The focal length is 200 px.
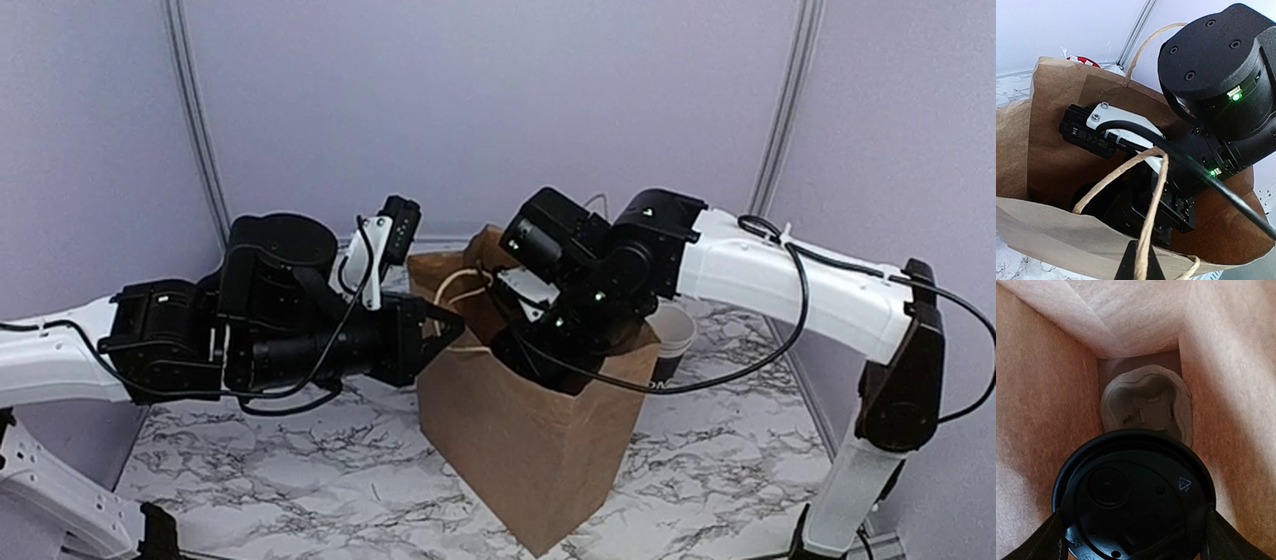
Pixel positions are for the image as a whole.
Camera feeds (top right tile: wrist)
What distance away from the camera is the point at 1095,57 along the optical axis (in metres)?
0.79

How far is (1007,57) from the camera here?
0.51 m

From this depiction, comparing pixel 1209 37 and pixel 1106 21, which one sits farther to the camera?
pixel 1106 21

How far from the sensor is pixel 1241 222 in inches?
6.91

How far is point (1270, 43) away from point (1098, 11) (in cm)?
70.8

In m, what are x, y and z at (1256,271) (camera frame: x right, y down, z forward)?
(0.375, 0.408, 0.453)

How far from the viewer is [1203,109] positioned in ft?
0.31

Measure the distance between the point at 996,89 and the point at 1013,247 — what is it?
1.473 ft

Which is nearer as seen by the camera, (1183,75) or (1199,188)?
(1183,75)

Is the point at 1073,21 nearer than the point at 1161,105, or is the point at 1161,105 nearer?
the point at 1161,105

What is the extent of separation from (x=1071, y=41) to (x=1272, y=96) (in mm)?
716

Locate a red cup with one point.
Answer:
(1082, 59)

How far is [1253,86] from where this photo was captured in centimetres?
8.1

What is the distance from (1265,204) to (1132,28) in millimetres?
814

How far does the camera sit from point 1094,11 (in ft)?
1.96

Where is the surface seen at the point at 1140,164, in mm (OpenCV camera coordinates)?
(4, 21, 171)

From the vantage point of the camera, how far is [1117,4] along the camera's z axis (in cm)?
63.2

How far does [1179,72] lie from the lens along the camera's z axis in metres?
0.09
